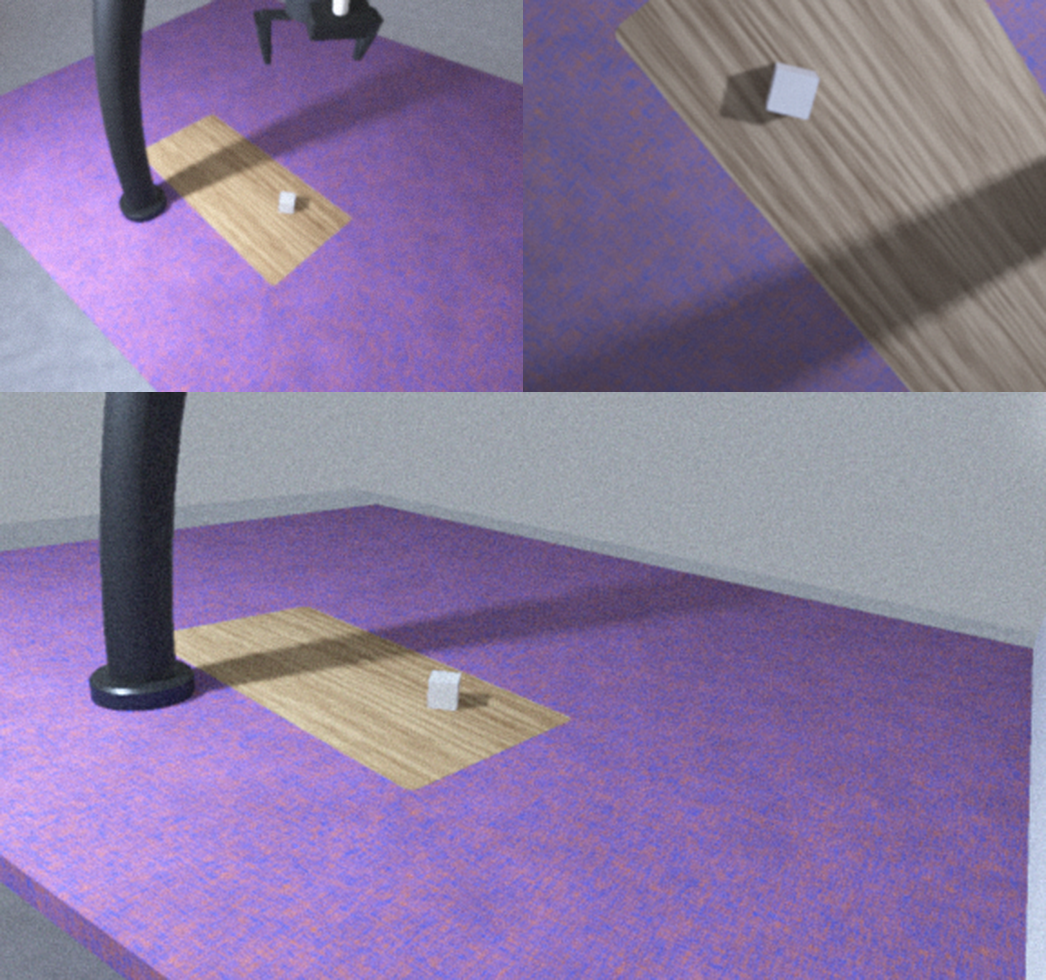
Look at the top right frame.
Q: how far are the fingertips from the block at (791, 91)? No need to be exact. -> About 0.30 m.
